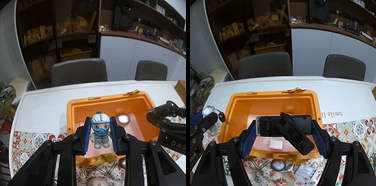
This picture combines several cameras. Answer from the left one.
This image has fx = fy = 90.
Q: Distance from the orange bin at <71, 113> to the shiny metal ball at <122, 119>?
A: Close to 21 centimeters.
Q: Distance from the toy figurine at <101, 133> to the surface at <160, 88>?
A: Close to 66 centimeters.
Q: Distance from the surface at <49, 52> to the surface at <73, 154>?
A: Close to 120 centimeters.
Q: Distance from the surface at <94, 113> to the surface at <87, 32>?
A: Close to 79 centimeters.
Q: Distance from the surface at <124, 119> to the surface at <146, 157>?
A: Close to 30 centimeters.
Q: Estimate depth: the orange bin at <71, 113>.
A: The orange bin at <71, 113> sits about 25 centimeters away.
Q: the shiny metal ball at <122, 119> vs the toy figurine at <101, 133>, which is further away
A: The shiny metal ball lies farther out.
